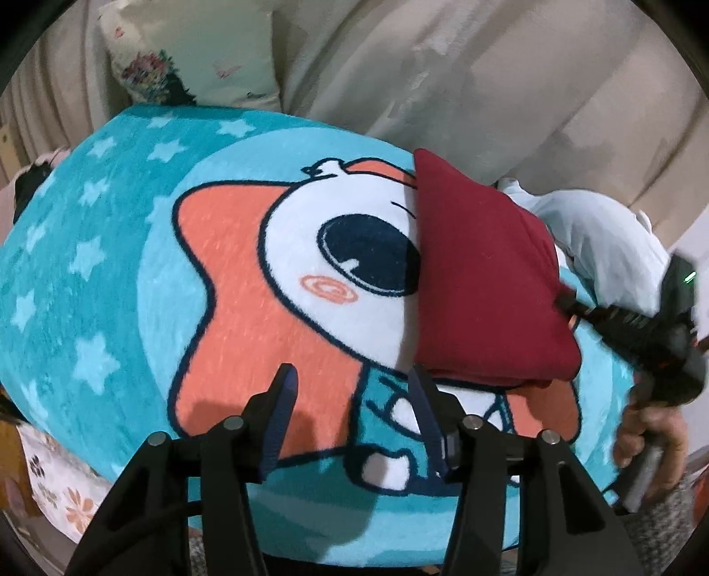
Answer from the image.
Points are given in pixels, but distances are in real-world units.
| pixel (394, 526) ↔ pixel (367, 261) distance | 23 centimetres |
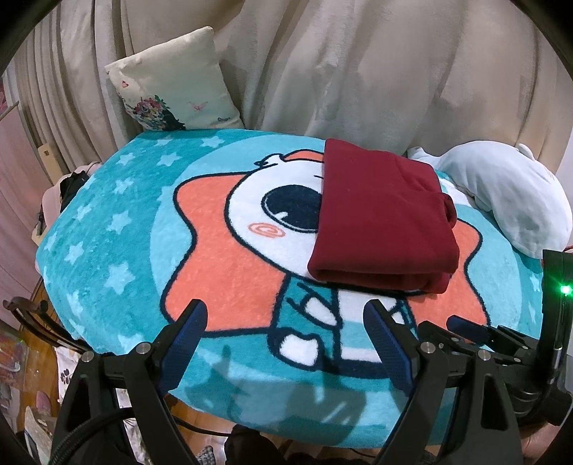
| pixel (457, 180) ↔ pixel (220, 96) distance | 56 centimetres |
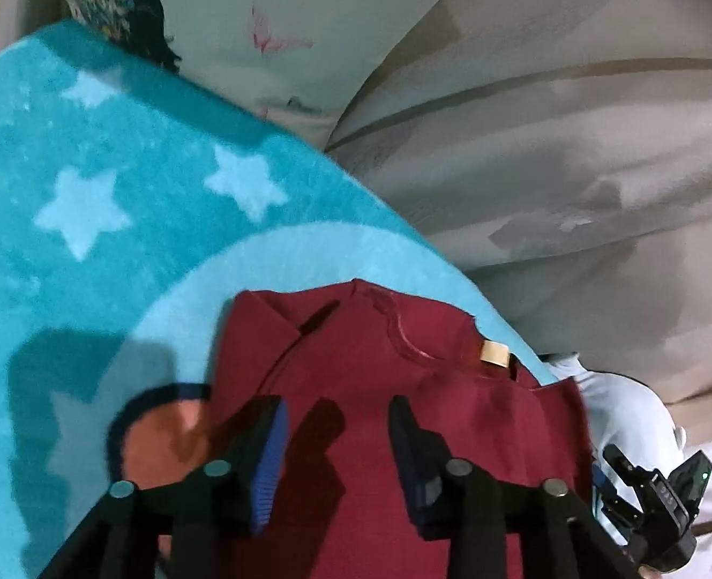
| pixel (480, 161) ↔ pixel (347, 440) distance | 24 centimetres |
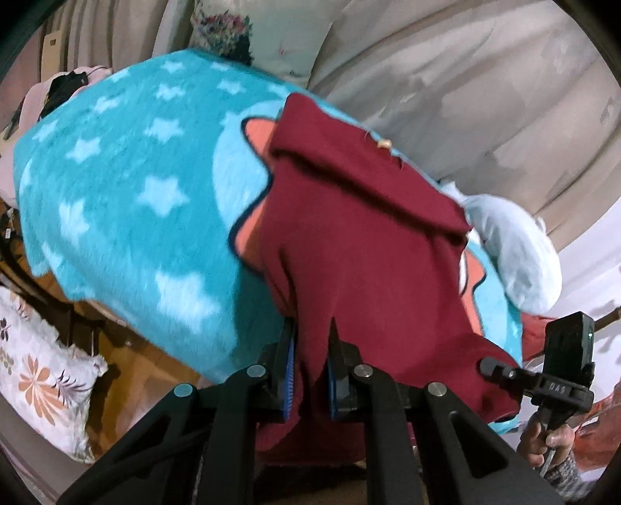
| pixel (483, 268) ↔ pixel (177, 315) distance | 57 centimetres |
